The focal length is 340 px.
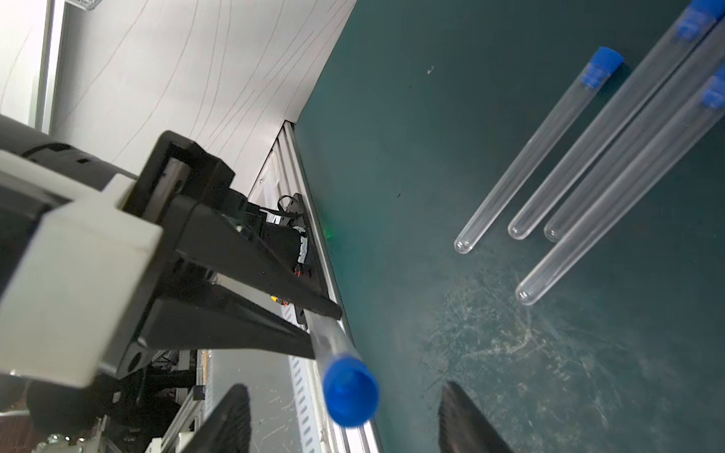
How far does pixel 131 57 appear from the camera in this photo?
52.0cm

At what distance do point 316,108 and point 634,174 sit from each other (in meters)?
0.47

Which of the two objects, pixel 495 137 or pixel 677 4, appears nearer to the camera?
pixel 677 4

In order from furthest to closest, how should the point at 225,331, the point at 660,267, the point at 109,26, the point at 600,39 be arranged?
the point at 109,26
the point at 600,39
the point at 660,267
the point at 225,331

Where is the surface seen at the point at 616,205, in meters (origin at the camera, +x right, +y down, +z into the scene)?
(0.151, -0.012, 0.215)

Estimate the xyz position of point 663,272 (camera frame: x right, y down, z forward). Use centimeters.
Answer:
(15.9, 2.2, 19.5)

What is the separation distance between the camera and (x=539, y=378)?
0.23 metres

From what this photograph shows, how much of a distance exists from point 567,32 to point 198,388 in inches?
32.32

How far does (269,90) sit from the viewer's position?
62.2 centimetres

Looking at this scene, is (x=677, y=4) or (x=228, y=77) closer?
(x=677, y=4)

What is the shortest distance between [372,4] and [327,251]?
359mm

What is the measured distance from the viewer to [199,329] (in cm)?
13.7

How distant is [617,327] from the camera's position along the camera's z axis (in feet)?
0.67

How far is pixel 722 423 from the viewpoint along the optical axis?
169mm

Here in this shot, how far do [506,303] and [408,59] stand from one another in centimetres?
28.9

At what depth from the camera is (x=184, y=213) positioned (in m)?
0.14

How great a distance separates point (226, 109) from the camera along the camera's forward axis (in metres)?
0.62

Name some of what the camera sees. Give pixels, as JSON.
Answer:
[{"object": "stopper", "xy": [349, 390]}]
